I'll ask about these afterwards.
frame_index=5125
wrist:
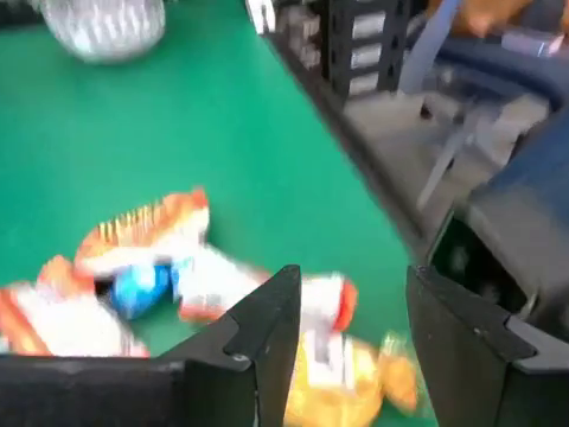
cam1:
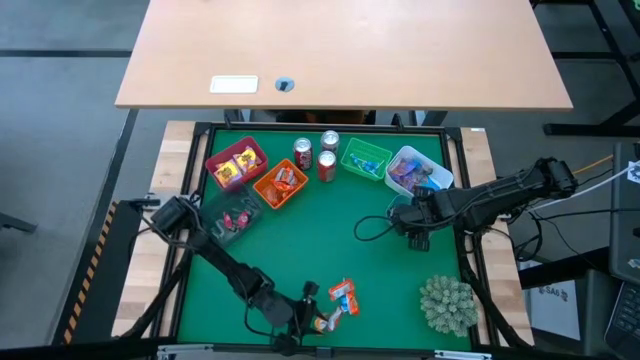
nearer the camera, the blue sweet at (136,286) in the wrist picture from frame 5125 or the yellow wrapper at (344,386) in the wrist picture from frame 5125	yellow wrapper
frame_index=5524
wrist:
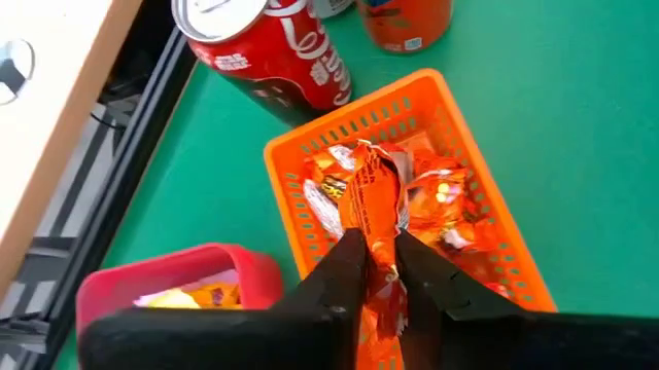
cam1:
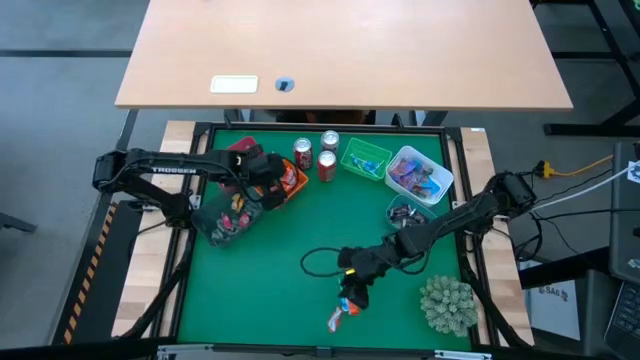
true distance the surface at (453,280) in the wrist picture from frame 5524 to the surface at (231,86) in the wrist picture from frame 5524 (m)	0.276
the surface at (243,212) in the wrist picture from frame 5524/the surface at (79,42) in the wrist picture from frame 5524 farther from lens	surface at (79,42) in the wrist picture from frame 5524
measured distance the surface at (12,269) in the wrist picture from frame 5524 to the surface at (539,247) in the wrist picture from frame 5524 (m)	0.475
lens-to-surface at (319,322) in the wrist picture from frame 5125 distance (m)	0.147
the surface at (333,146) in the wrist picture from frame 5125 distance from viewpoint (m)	0.240
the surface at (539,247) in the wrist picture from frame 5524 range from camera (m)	0.206
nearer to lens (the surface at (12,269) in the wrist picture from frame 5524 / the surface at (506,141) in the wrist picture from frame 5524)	surface at (506,141) in the wrist picture from frame 5524
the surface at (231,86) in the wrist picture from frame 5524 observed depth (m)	0.295
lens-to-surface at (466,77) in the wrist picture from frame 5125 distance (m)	0.875
